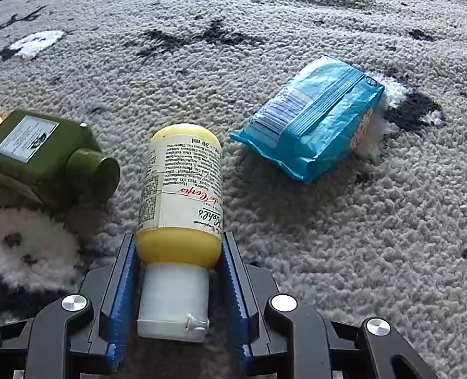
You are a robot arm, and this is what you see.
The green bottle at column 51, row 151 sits 12.4 cm from the camera.
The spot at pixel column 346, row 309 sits 10.7 cm from the camera.
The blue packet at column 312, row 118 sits 14.5 cm from the camera.
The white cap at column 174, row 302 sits 9.4 cm from the camera.
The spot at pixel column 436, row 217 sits 12.7 cm from the camera.
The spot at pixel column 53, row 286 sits 11.3 cm from the camera.
